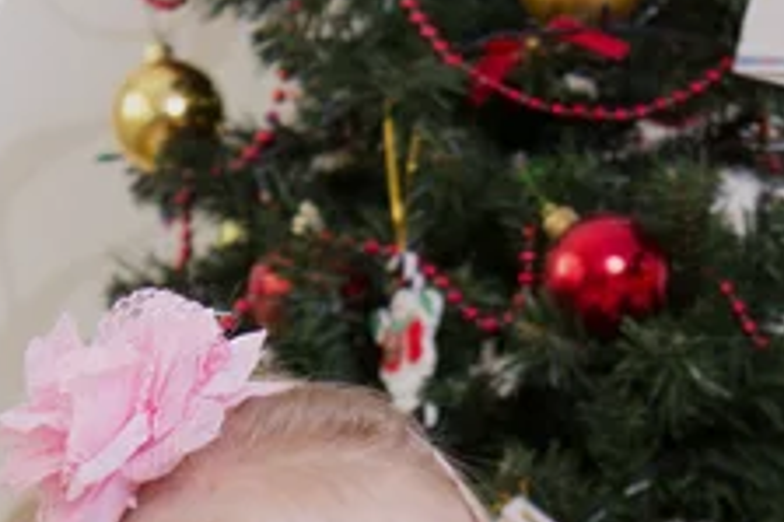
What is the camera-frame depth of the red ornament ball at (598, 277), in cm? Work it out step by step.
Edge pixels: (543, 272), (669, 272)
Actual span parallel to the image plane ~ 5.8 cm
Apparent span = 669 - 543 = 126 px
Focal length ~ 4770 px
Distance from the camera = focal length * actual span / apparent span = 4770 * 5.8 / 126 = 219.6 cm
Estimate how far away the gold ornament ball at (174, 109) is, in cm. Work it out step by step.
Edge pixels: (154, 46), (154, 170)
Actual span parallel to the image plane ~ 6.1 cm
Apparent span = 170 - 46 = 124 px
Distance from the camera = focal length * actual span / apparent span = 4770 * 6.1 / 124 = 234.7 cm
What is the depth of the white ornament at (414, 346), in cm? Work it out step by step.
Edge pixels: (416, 253), (400, 410)
Actual span parallel to the image plane ~ 7.3 cm
Apparent span = sqrt((416 - 400)**2 + (410 - 253)**2) = 158 px
Distance from the camera = focal length * actual span / apparent span = 4770 * 7.3 / 158 = 220.4 cm
